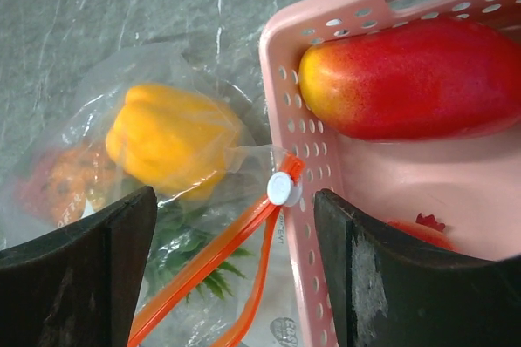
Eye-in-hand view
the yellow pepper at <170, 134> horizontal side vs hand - Left.
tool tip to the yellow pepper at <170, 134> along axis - 2.3 in.
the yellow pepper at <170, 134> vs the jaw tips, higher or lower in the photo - Higher.
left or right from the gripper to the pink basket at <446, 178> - Right.
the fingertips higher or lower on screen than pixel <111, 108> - Lower.
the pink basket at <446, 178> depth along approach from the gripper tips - 1.6 in.
